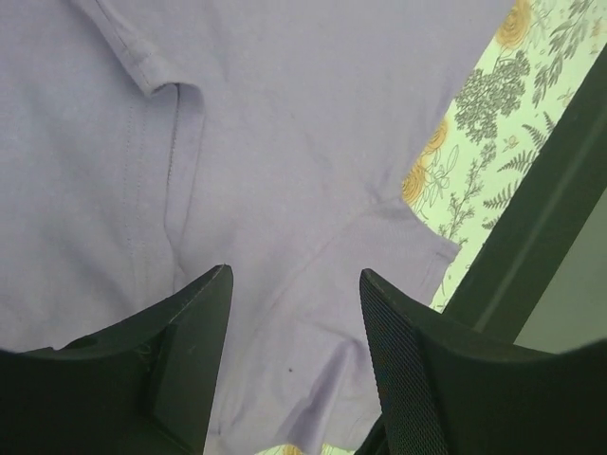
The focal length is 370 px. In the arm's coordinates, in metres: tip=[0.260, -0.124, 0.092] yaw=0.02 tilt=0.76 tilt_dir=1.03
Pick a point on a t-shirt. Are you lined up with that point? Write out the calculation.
T-shirt: at (266, 127)
Where the gripper would land if lowered straight down: (233, 231)
Offset right in the image ~ 0.021 m
Offset up in the image ~ 0.060 m
Image right, in the arm's axes = (cos(yaw), sin(yaw)) = (cos(0.02), sin(0.02)) = (1.000, 0.020)
Image up, in the arm's axes = (-sin(yaw), cos(yaw)) = (-0.020, 1.000)
Move = offset right * image right + offset up * image up = 0.021 * (1.000, 0.020) + 0.060 * (-0.020, 1.000) = (0.020, 0.060) m
New position = tip + move = (0.260, -0.124) + (0.020, 0.060) = (0.280, -0.064) m
Distance to move = sqrt(0.020**2 + 0.060**2) = 0.063 m
Lined up (within 0.02 m)? 0.063 >= 0.02, so no
